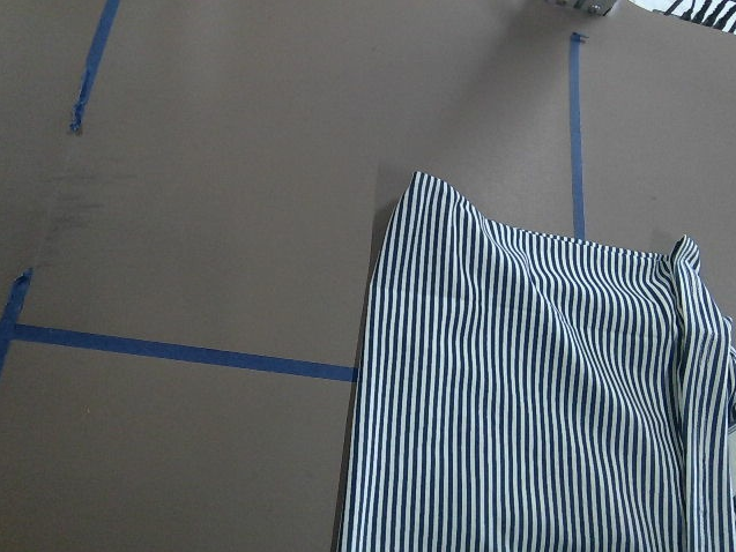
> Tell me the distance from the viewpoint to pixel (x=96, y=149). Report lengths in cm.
38.5 cm
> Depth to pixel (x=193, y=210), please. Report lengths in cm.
38.5 cm
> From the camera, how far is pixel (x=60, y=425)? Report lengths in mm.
327 mm
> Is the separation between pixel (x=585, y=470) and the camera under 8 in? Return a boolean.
false
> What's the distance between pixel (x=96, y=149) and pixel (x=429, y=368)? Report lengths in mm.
285 mm
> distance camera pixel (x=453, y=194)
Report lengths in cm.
40.9 cm
